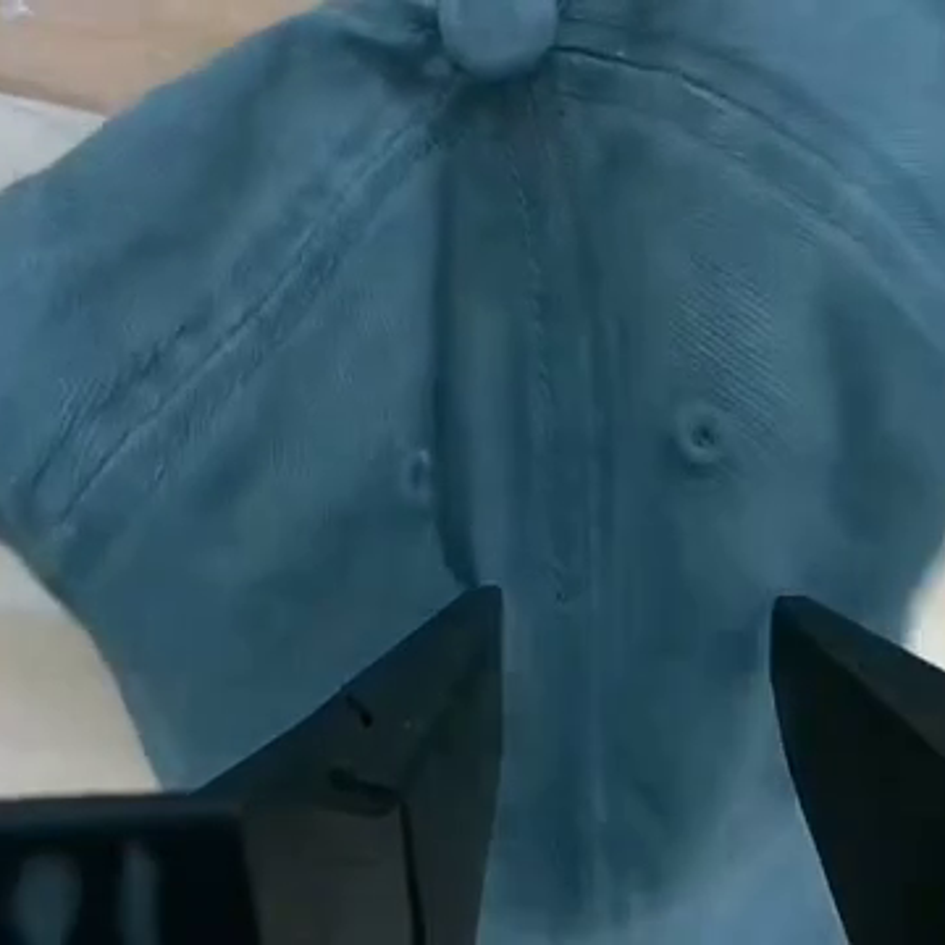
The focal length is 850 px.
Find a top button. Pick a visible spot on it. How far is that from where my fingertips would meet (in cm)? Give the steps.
Where the fingertips would meet: at (650, 629), depth ≈ 11.0 cm
Top button: at (507, 48), depth ≈ 12.4 cm
Ahead = object depth - fingertip depth = 12.4 - 11.0 = 1.4 cm
Right of the fingertips ≈ -1.9 cm
Down from the fingertips ≈ -8.3 cm
Total distance = √(ahead² + right² + down²) = √(1.4² + (-1.9)² + (-8.3)²) = 8.6 cm
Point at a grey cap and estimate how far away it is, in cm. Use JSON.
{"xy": [521, 297], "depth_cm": 13.1}
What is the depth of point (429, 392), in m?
0.13
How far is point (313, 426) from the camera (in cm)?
13.3
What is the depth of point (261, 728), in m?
0.14
